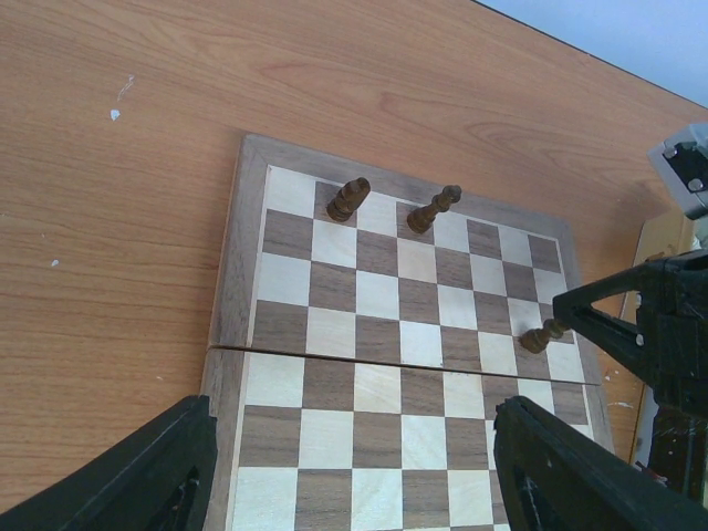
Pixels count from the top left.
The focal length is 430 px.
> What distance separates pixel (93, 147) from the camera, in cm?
Depth: 26.8 cm.
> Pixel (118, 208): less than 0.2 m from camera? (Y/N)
N
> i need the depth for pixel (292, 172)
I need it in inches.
I'd say 11.4 in.
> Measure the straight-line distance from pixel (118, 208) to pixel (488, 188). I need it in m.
My estimate is 0.301 m.
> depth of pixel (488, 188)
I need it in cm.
The depth is 39.6 cm.
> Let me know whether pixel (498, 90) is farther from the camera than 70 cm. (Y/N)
N
